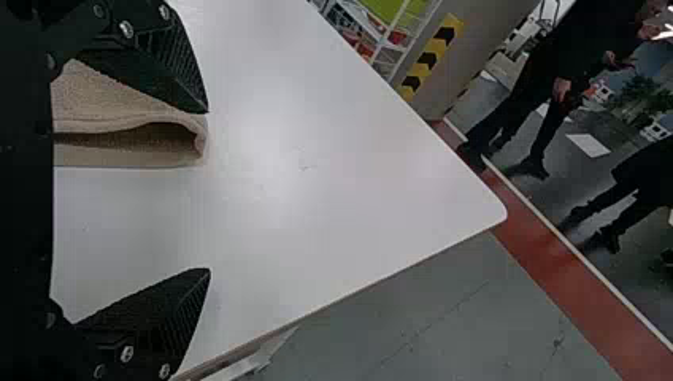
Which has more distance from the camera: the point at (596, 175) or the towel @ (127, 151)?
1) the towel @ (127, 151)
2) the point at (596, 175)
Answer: 2) the point at (596, 175)
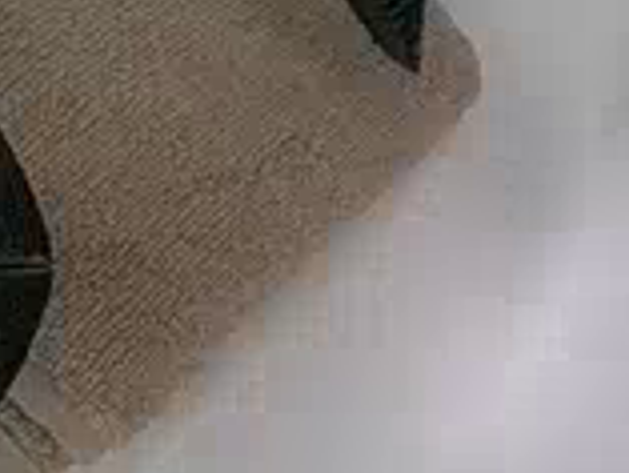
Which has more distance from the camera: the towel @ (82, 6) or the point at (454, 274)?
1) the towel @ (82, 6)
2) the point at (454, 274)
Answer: 2) the point at (454, 274)
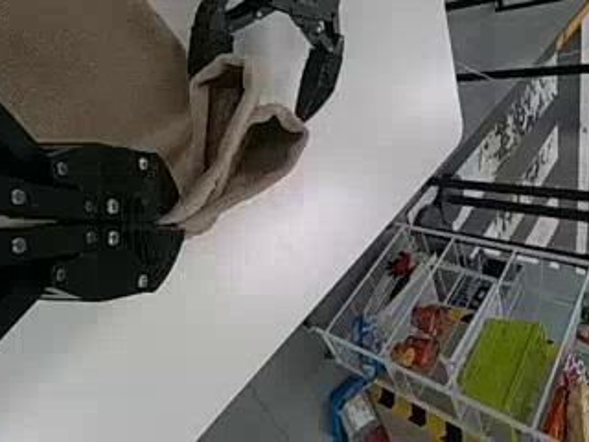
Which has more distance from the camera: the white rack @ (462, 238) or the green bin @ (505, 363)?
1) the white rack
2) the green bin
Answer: 1) the white rack
